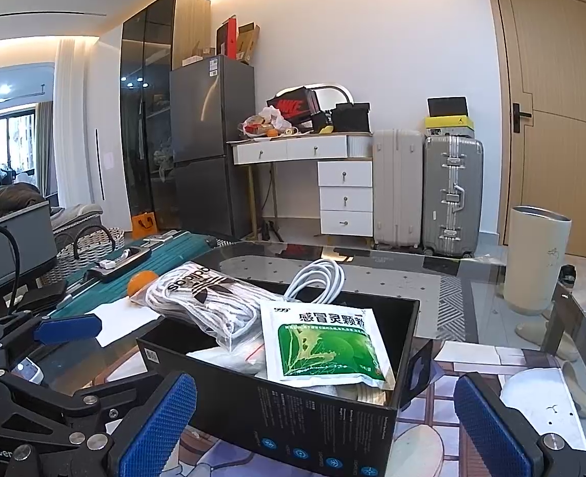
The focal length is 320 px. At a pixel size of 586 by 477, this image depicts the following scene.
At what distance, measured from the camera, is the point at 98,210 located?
173.0 cm

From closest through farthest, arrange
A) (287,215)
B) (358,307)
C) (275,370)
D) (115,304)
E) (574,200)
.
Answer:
(275,370) → (358,307) → (115,304) → (574,200) → (287,215)

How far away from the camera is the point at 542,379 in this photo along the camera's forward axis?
196 millimetres

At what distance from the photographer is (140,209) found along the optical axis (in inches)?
111.17

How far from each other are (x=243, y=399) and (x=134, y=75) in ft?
10.583

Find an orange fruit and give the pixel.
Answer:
(141, 283)

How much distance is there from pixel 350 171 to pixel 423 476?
6.001 feet

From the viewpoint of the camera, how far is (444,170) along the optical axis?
62.59 inches

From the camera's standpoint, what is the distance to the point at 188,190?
93.95 inches

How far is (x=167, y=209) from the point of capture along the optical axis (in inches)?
105.71

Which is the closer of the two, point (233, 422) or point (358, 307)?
point (233, 422)

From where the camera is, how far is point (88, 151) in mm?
2947

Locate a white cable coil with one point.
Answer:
(318, 278)

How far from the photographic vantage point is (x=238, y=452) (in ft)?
0.578

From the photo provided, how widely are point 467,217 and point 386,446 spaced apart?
175.1 centimetres

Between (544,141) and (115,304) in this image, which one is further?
(544,141)

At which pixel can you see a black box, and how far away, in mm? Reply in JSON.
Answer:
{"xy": [311, 424], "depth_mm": 146}

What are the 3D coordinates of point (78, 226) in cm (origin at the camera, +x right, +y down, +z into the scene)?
(-126.9, -12.6, 154.5)

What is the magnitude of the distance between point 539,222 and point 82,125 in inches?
155.79

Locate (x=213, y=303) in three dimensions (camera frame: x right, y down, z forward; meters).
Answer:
(-0.054, 0.042, 0.205)
